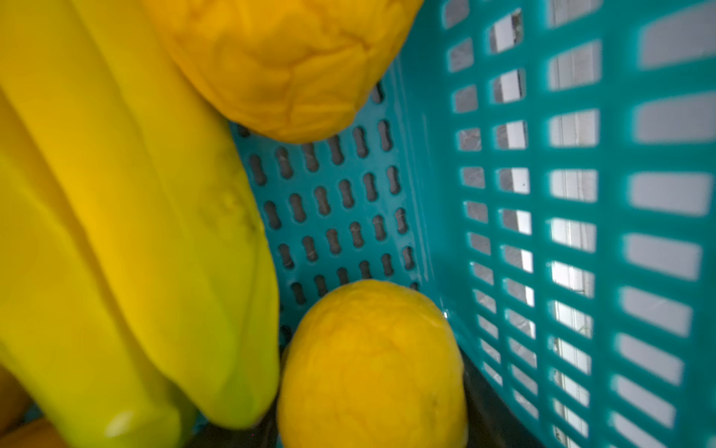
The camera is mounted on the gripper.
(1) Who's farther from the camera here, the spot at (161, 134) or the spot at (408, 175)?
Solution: the spot at (408, 175)
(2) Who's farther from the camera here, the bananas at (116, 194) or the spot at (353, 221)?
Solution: the spot at (353, 221)
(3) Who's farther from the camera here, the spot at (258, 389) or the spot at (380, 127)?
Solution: the spot at (380, 127)
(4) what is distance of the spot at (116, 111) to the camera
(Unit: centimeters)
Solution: 4.9 cm
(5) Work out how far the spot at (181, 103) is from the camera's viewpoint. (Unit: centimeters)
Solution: 5.5 cm
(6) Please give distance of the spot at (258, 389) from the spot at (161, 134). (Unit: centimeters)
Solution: 6.4 cm
